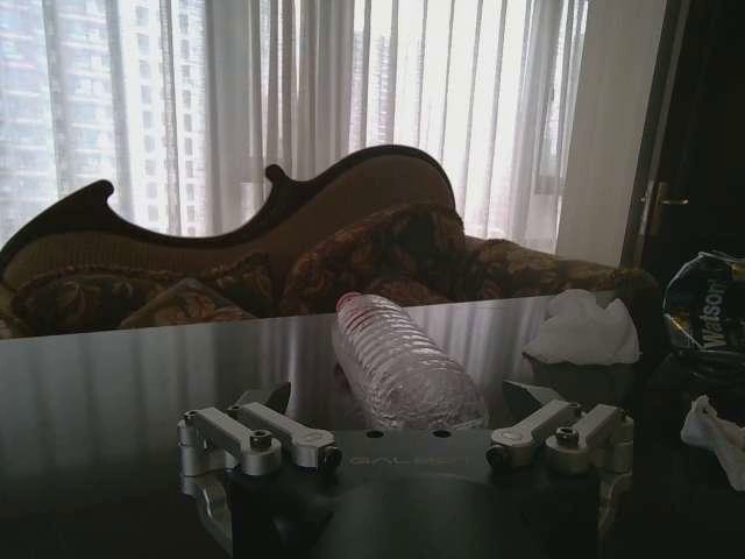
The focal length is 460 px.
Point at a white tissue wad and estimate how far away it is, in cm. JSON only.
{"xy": [583, 332], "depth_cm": 40.5}
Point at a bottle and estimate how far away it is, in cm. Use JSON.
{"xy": [391, 366], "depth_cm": 25.8}
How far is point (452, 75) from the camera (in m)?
2.527
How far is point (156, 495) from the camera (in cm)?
20.9
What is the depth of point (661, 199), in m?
1.977
